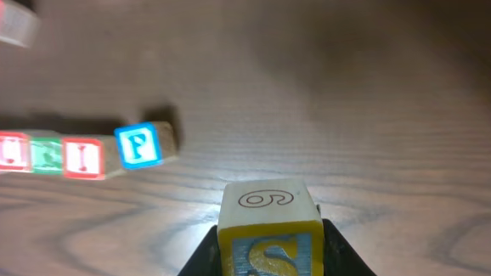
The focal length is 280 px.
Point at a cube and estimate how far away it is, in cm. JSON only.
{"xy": [14, 161], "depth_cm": 20.9}
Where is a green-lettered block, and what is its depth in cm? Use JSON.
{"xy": [45, 145], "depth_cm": 20.5}
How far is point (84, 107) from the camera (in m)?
0.231
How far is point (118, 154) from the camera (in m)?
0.223
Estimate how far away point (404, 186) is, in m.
0.213
